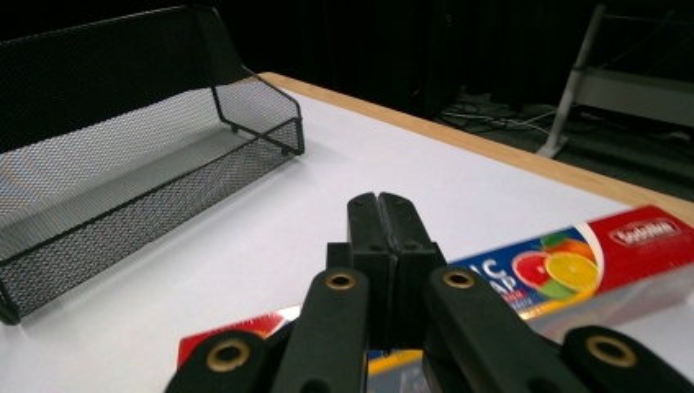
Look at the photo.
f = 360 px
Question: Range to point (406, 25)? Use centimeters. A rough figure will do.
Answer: 141

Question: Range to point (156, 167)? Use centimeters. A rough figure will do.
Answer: 44

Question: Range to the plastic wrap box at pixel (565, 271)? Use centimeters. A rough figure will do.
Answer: 22

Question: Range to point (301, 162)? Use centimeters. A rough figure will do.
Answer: 43

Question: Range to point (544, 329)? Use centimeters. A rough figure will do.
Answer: 21

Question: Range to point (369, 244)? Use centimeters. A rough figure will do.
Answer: 8

